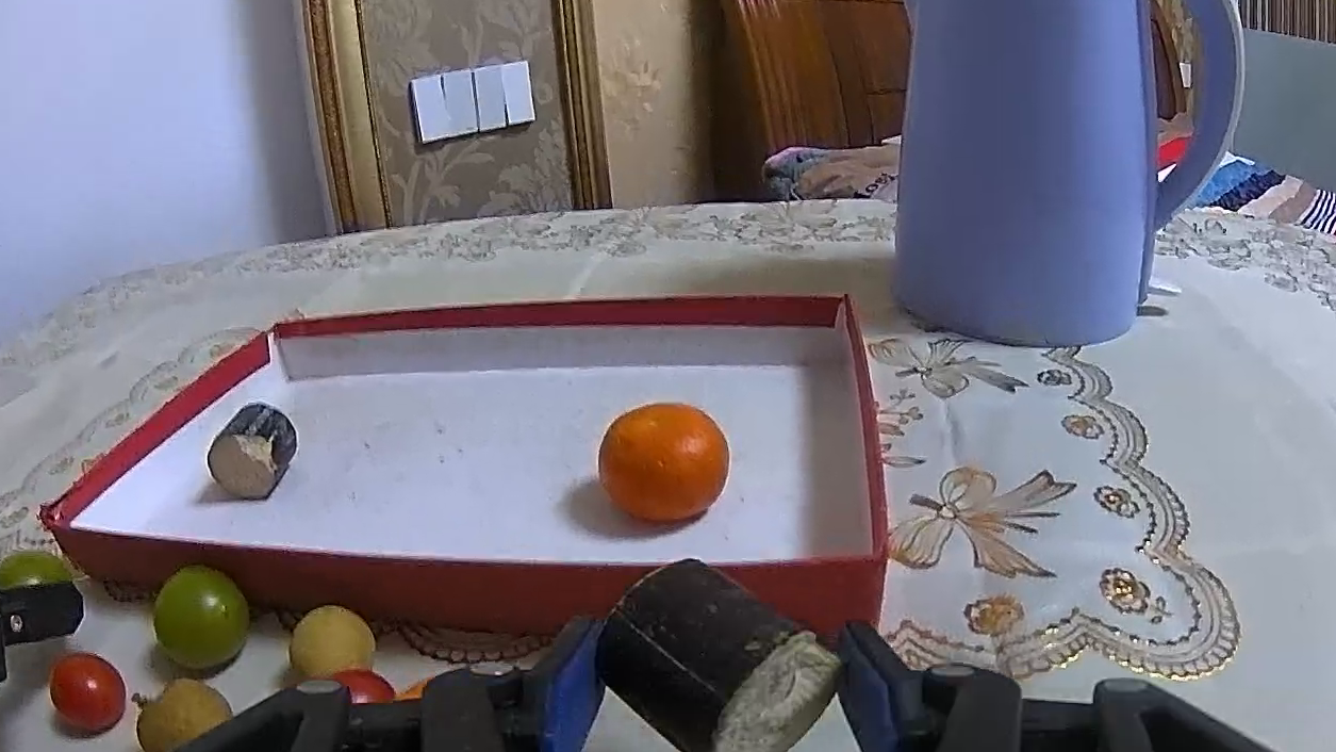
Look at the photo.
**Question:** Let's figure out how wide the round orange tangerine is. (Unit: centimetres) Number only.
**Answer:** 4.4

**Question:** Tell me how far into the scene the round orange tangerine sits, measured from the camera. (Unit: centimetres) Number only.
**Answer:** 25.4

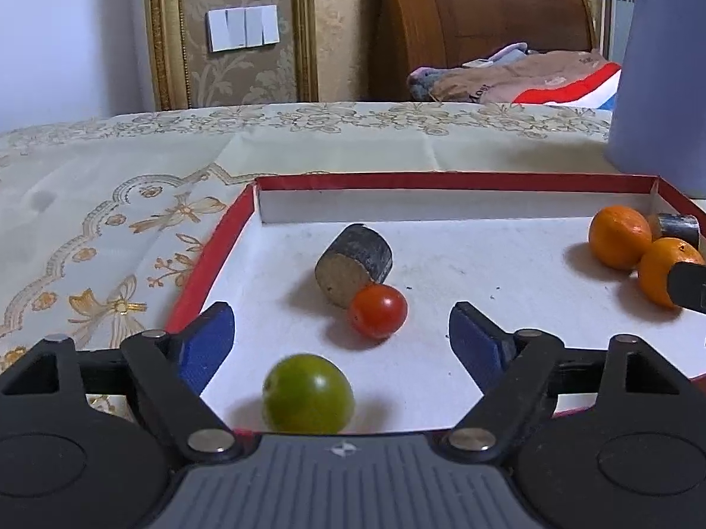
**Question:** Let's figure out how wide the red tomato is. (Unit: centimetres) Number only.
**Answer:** 2.7

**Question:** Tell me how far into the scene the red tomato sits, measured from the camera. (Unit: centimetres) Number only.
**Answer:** 19.6

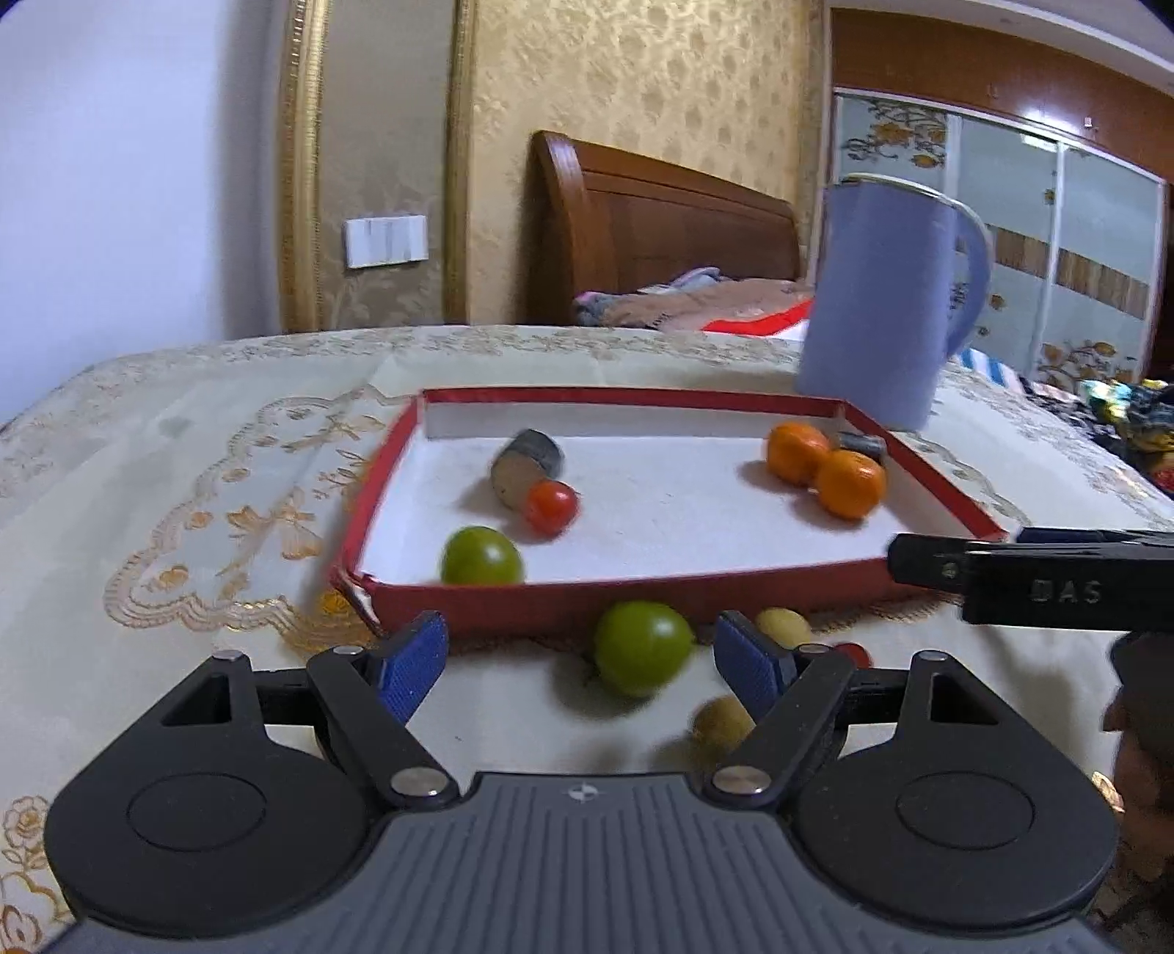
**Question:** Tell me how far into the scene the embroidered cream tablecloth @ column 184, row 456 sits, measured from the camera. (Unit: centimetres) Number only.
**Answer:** 31.4

